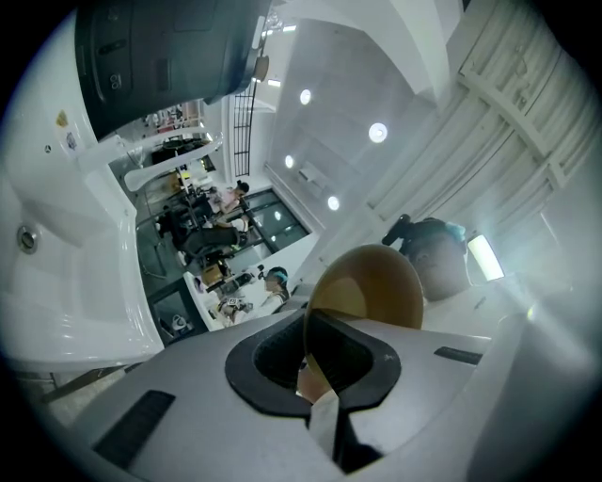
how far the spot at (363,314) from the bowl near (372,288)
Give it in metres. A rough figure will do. Best guess: 0.03m.
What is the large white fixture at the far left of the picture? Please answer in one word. Sink
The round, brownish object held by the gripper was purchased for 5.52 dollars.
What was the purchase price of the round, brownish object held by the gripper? The purchase price was 5.52 dollars.
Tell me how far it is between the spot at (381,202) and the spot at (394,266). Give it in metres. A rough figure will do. It comes to 2.03m.
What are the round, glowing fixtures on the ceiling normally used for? They are normally used to illuminate the room.
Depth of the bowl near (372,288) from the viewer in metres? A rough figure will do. Depth: 0.14m.
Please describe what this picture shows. A wide-angle view shows a gripper holding a round, brownish object in a bright indoor room, with a white basin on the left and several people in view.
